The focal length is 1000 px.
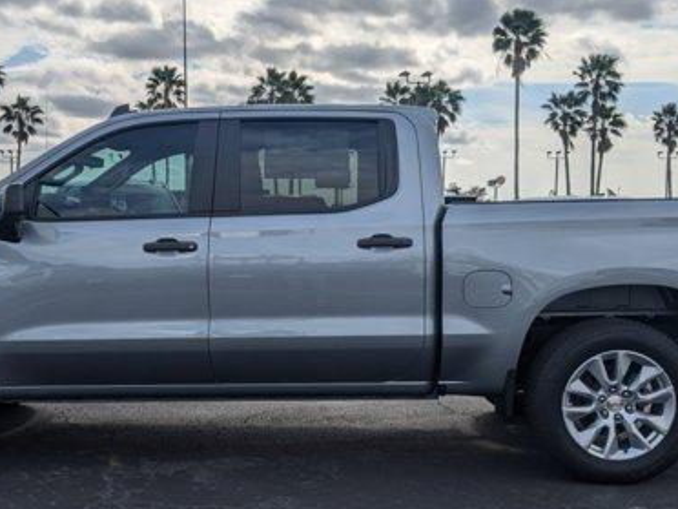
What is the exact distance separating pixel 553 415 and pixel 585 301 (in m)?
0.66

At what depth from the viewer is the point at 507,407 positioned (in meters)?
5.47

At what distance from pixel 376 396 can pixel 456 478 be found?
636mm

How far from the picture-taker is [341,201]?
5.41m

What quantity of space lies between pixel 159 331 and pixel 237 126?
3.97ft

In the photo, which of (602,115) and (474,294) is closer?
(474,294)

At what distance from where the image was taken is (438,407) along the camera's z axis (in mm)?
7526

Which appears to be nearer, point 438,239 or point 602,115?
point 438,239

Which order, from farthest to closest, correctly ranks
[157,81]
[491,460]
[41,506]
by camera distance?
[157,81]
[491,460]
[41,506]

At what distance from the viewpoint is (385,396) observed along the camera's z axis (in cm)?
550

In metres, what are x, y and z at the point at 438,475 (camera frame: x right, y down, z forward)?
(0.56, 1.23, 5.55)

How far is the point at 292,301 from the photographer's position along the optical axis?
17.3 feet

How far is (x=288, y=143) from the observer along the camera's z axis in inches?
218

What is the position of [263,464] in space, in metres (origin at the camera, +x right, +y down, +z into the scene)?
(-0.44, 1.22, 5.71)

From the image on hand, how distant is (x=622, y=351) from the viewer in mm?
5385

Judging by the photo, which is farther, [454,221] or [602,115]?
[602,115]

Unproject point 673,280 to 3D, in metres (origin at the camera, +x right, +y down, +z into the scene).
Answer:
(1.76, 0.14, 5.38)

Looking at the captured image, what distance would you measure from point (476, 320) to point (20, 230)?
8.14 ft

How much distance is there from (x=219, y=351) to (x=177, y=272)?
47cm

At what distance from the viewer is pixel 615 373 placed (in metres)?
5.42

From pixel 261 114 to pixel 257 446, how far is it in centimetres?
206

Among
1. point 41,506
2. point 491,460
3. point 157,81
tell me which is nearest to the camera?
point 41,506

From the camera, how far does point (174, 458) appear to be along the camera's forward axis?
580 centimetres
